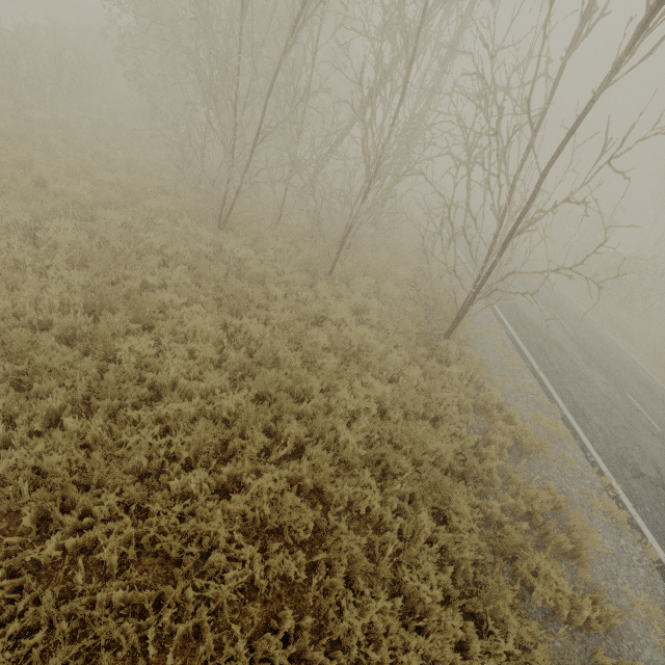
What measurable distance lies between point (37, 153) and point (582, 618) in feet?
50.6

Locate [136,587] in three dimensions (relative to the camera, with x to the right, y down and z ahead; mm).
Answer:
(-2015, 2624, 3420)

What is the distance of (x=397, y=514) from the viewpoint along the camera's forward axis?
5465 millimetres

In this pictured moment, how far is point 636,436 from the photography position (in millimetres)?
9281

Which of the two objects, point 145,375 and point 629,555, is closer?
point 145,375

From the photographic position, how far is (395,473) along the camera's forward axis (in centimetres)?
552

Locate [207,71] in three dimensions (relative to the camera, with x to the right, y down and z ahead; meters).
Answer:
(-6.68, -13.94, 17.73)

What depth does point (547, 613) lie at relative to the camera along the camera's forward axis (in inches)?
195

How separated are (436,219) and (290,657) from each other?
2186cm

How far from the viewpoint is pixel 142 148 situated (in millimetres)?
12359

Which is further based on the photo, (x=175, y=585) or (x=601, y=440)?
(x=601, y=440)

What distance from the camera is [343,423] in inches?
240

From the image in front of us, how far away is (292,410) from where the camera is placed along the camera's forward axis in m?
5.66

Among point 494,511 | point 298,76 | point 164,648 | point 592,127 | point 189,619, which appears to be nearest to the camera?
point 164,648

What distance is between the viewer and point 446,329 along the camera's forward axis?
33.4ft

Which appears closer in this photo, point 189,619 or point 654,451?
point 189,619

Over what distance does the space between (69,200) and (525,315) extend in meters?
15.4

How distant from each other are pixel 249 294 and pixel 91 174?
19.8 ft

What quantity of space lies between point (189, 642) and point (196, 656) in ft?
0.56

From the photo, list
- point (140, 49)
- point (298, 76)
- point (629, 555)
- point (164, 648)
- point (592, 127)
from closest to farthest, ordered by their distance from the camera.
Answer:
point (164, 648) < point (629, 555) < point (298, 76) < point (140, 49) < point (592, 127)
